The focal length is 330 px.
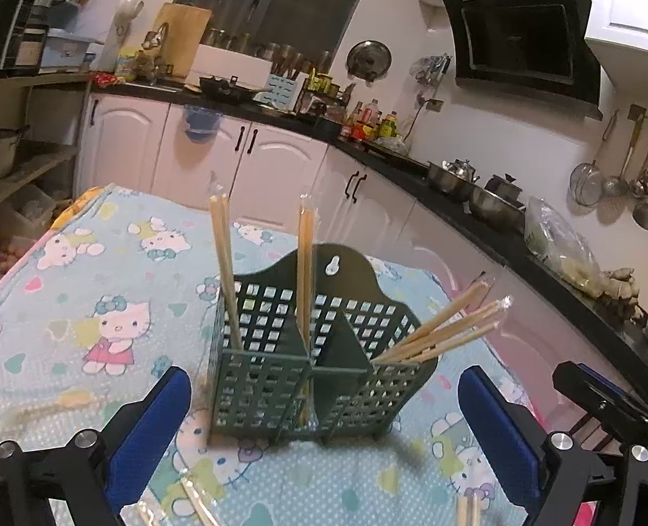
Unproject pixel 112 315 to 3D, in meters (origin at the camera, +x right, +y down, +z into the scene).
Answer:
(-0.228, 0.053, 0.300)

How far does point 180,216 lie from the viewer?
567mm

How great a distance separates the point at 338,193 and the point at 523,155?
33.11 inches

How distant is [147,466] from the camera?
0.069 metres

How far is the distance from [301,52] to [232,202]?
1.132m

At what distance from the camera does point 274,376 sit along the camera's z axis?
0.213 metres

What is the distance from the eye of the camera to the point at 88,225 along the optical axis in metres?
0.419

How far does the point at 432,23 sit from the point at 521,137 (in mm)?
1340

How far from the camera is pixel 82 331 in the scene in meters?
0.262

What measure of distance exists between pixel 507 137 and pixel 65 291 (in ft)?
5.199

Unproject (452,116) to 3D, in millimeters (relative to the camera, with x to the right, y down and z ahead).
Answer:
(702, -816, 1598)

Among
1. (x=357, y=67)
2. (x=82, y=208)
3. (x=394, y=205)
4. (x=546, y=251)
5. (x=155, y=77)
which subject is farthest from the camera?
(x=357, y=67)

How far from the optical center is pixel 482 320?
232 mm

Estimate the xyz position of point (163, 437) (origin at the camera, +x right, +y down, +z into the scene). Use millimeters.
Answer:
(-50, 53, 83)

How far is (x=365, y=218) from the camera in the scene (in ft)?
3.952

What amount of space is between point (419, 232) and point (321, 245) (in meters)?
0.720

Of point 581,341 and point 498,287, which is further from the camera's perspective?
point 498,287

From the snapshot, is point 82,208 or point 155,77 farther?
point 155,77

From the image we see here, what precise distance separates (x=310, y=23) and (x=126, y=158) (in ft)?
4.708

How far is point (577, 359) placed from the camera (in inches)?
17.29

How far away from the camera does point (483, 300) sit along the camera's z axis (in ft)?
2.218

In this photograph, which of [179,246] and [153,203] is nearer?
[179,246]

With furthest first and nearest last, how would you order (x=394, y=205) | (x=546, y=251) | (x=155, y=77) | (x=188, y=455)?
(x=155, y=77), (x=394, y=205), (x=546, y=251), (x=188, y=455)
